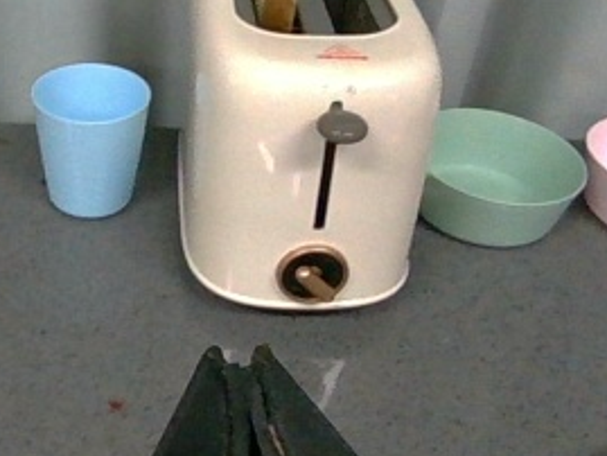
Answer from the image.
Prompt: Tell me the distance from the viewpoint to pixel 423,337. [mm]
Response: About 543 mm.

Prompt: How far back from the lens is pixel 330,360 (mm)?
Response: Depth: 518 mm.

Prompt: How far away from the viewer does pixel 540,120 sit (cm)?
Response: Estimated at 73.6 cm.

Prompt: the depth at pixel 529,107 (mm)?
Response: It's 735 mm away.

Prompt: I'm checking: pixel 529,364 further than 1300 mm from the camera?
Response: No.

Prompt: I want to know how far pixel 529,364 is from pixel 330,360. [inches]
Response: About 4.4 in apart.

